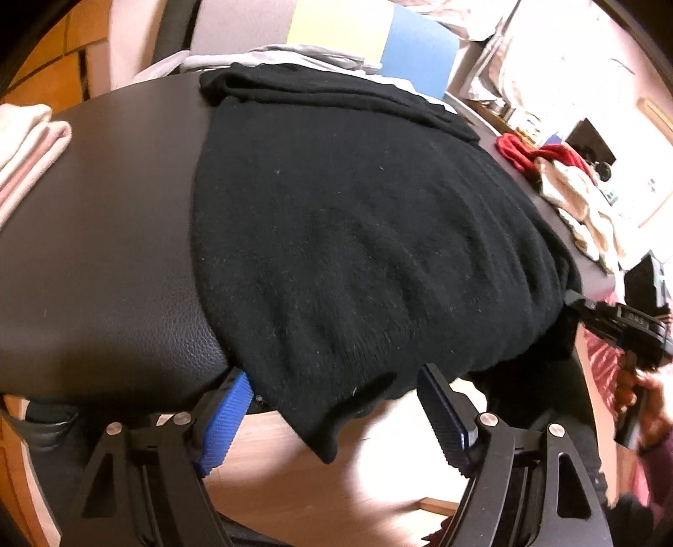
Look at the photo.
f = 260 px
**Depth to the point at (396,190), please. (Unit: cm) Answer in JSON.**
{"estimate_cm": 18}

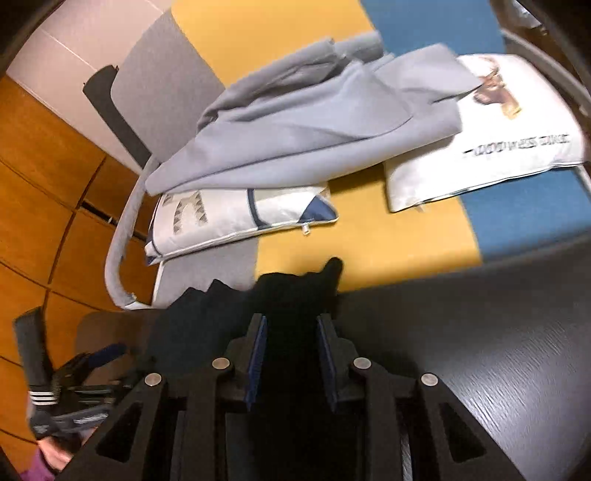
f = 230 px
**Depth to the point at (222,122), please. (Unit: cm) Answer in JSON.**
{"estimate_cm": 38}

